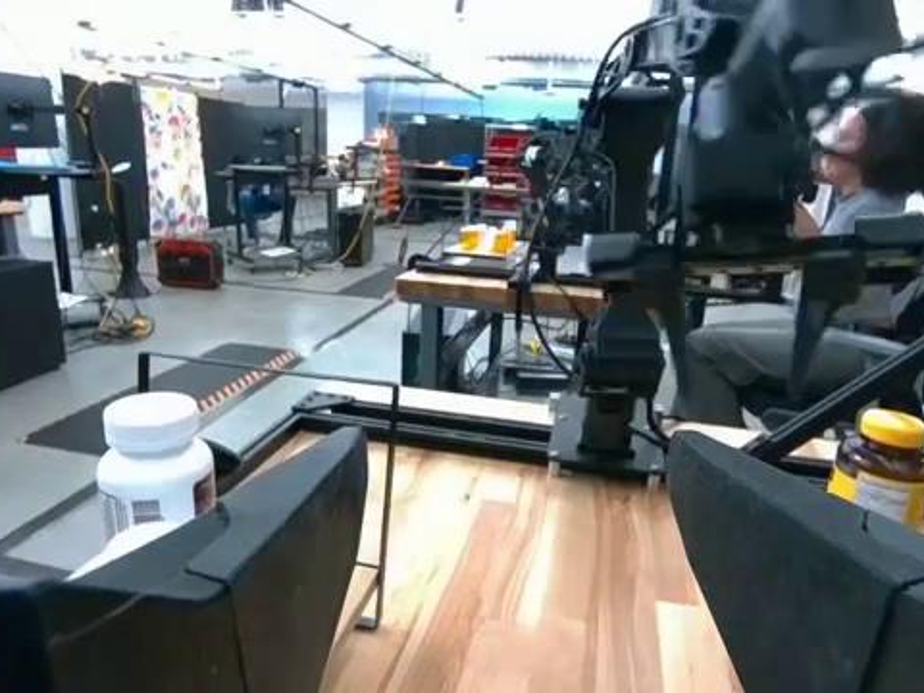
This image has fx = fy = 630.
[request] With col = int(2 * x / width), which index would the white bottle located at <154, 464> get, column 1 or column 0?
[reply] Column 0.
[request] Of the right or left border of the picture, which does the white bottle located at <154, 464> sit away from?
[reply] Right.
